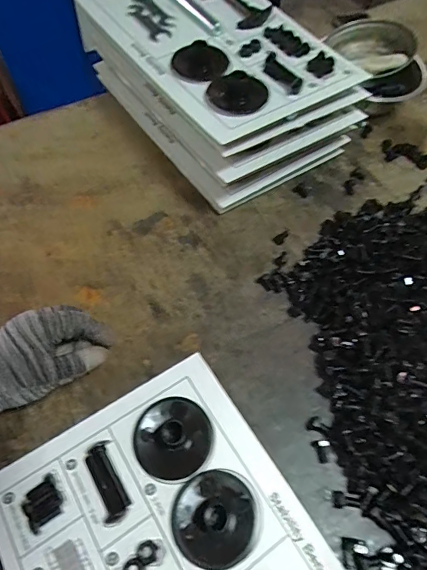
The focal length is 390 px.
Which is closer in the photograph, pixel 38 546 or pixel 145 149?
pixel 38 546

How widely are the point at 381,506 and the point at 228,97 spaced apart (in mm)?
432

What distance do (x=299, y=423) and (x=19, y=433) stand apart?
265 millimetres

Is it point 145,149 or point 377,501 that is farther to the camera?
point 145,149

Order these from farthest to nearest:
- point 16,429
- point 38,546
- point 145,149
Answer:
point 145,149, point 16,429, point 38,546

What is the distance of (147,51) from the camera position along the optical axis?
486 mm

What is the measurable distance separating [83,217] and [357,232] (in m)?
0.35

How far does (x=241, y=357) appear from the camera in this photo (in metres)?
0.42

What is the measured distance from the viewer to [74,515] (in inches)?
13.03

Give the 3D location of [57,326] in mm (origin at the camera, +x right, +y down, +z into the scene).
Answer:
(-140, 37, 351)

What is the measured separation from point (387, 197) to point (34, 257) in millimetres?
463

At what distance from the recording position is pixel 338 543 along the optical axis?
1.085ft

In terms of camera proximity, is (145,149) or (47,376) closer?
(47,376)

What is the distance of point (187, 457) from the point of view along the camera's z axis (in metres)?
0.35

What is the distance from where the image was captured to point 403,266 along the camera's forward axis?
417mm

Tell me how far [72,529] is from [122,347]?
0.16 meters

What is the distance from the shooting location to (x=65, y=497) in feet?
1.10

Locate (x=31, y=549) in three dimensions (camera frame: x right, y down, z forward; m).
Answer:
(-0.148, 0.214, 0.317)

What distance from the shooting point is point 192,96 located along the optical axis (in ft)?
1.50

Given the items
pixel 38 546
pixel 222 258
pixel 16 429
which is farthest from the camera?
pixel 222 258

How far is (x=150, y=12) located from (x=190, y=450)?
21.55 inches

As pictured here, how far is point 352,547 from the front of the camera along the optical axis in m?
0.33

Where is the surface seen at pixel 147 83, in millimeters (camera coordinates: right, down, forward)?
(-93, -281, 548)
